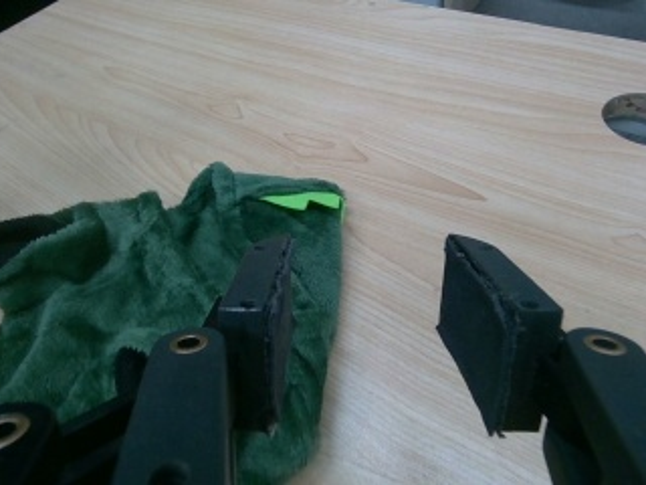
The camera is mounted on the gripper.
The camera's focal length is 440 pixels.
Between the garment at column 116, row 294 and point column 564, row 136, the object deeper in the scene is point column 564, row 136.
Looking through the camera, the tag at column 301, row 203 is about 21.0 cm away.
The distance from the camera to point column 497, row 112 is 27.1 cm.
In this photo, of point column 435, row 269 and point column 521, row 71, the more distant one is point column 521, row 71.
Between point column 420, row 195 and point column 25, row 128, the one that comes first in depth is point column 420, row 195.
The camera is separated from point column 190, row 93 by 32.4 cm.
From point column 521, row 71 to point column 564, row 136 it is 6.8 cm.
